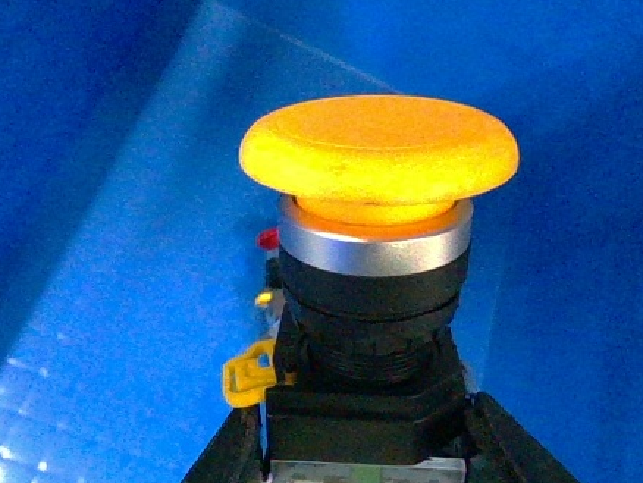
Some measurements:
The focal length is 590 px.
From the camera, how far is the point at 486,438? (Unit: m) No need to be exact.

0.08 meters

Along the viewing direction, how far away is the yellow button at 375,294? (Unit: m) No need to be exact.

0.08 meters

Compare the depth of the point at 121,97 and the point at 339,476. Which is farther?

the point at 121,97

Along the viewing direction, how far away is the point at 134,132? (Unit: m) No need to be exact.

0.39 meters

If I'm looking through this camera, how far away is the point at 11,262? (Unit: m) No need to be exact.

0.32 meters

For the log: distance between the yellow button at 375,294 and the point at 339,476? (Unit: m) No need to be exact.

0.03 meters

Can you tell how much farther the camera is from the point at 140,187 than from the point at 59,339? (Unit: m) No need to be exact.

0.06 meters

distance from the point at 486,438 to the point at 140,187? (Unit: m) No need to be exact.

0.33 meters

